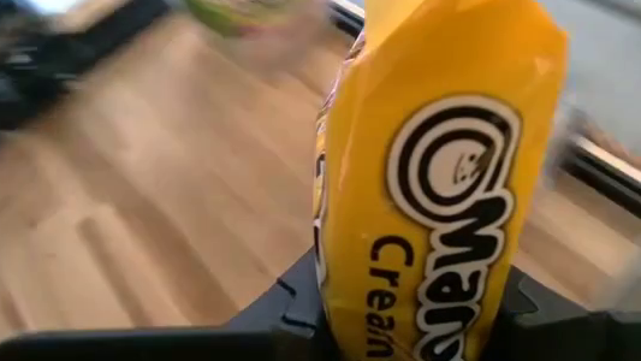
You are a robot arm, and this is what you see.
1. Which is closer to the camera if you compare the spot at pixel (x=173, y=40) and the spot at pixel (x=276, y=315)?
The spot at pixel (x=276, y=315), I think.
2. Which is closer to the camera if you compare the spot at pixel (x=141, y=169) and the spot at pixel (x=88, y=71)?
The spot at pixel (x=141, y=169), I think.
3. Which is closer to the camera if you compare the spot at pixel (x=637, y=30) and the spot at pixel (x=463, y=208)?
The spot at pixel (x=463, y=208), I think.
